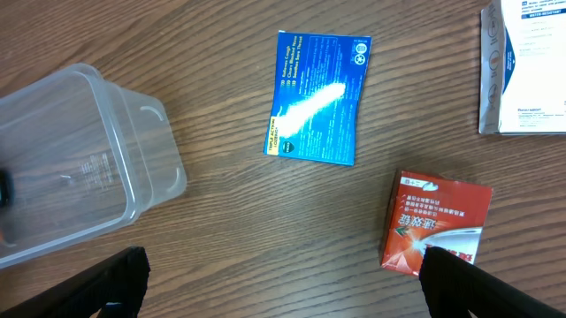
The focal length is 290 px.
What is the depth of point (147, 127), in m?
0.267
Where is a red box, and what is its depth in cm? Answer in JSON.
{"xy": [439, 206], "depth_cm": 23.2}
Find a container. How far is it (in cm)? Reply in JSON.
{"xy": [91, 166], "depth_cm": 34.0}
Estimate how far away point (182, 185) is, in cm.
30.5
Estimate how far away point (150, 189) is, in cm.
24.3
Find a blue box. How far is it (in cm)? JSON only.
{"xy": [321, 67], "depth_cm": 24.8}
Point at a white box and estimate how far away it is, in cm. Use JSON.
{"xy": [523, 25], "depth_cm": 21.2}
